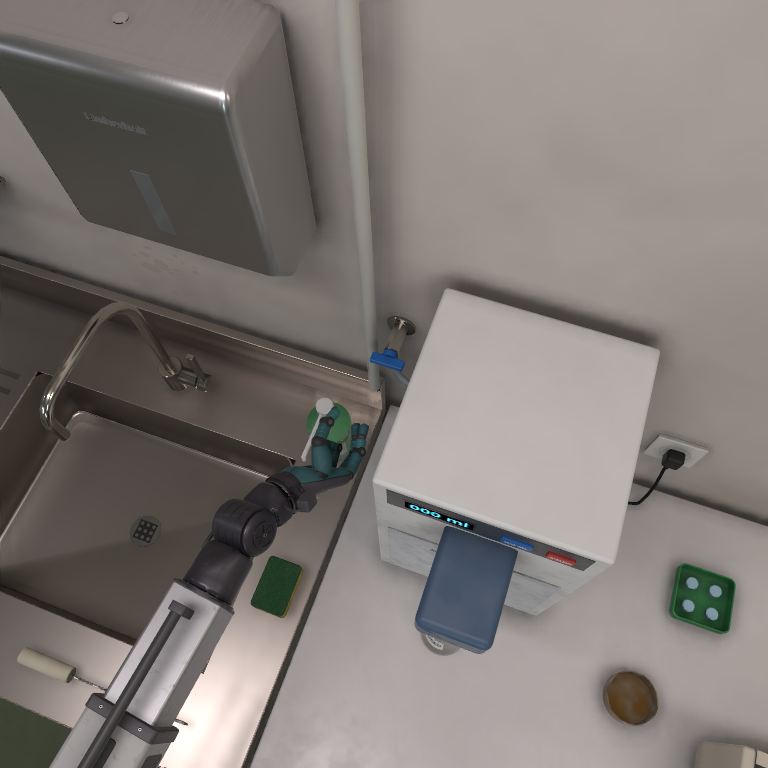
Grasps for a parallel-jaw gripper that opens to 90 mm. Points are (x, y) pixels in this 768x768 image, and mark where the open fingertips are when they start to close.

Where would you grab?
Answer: [[44, 680], [59, 652]]

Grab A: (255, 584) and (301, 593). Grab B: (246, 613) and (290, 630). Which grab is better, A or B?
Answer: A

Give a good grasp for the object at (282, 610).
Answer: [[257, 579], [300, 596]]

